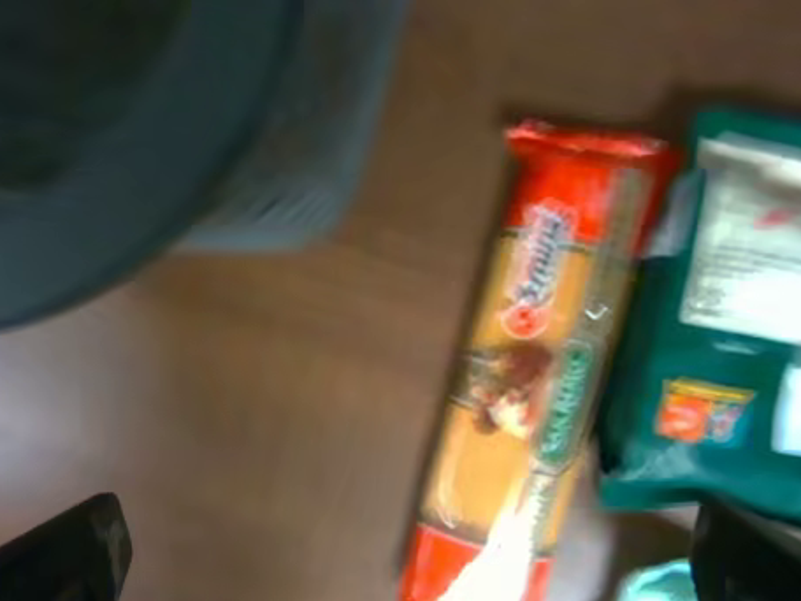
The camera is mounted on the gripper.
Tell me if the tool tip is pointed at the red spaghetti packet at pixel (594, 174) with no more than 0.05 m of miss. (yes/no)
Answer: No
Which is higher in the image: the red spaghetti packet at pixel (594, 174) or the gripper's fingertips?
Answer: The red spaghetti packet at pixel (594, 174)
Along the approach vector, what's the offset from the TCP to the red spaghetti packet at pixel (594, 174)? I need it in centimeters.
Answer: About 25.8 cm
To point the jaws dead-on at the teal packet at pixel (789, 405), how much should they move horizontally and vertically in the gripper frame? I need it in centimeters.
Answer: 19.3 cm to the right and 9.1 cm down
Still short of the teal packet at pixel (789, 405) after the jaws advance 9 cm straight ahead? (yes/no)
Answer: Yes
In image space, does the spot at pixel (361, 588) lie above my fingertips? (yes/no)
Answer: No
